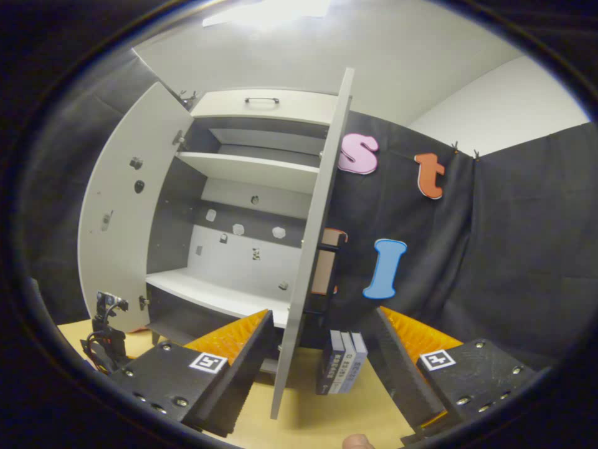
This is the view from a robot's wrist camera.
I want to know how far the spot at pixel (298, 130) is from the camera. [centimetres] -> The spot at pixel (298, 130) sits about 53.4 cm away.
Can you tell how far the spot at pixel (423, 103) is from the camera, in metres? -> Looks like 1.231 m.
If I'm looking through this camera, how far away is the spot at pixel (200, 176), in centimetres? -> Close to 67.0 cm.
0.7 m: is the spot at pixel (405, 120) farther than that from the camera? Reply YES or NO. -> YES
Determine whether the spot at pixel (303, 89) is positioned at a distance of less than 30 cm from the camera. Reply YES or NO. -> NO
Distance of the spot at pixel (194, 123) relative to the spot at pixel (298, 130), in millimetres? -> approx 352 mm
